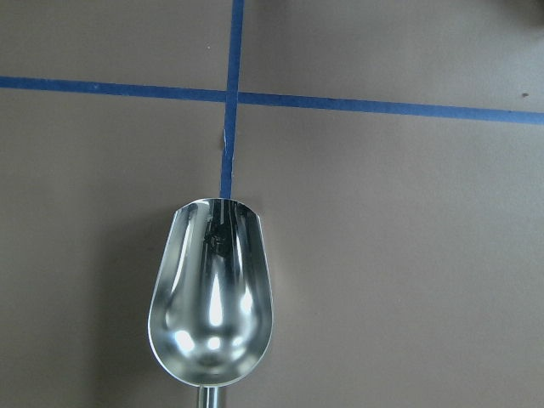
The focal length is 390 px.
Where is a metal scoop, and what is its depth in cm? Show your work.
Position in the image: (210, 314)
Endpoints: (153, 292), (272, 313)
Size in the image = sqrt((272 - 153)^2 + (313 - 292)^2) = 121 px
Physical size ≈ 9.7 cm
Distance = focal length * physical size / size in the image = 390 * 9.7 / 121 = 31.3 cm
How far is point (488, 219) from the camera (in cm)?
34.7
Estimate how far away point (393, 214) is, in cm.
34.6
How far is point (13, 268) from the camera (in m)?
0.344
